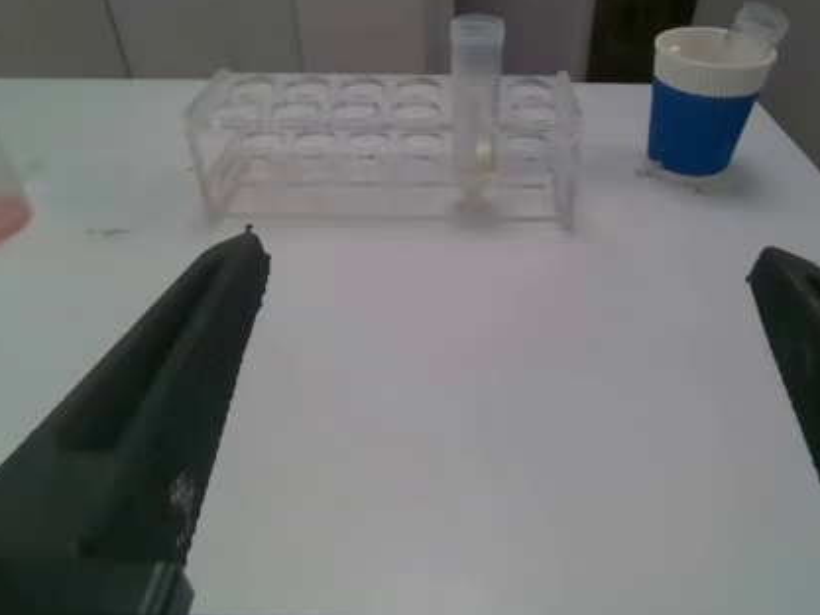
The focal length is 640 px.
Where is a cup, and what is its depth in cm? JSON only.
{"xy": [706, 77], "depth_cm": 40.2}
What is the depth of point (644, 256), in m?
0.39
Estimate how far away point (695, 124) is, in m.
0.43
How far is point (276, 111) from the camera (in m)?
0.41
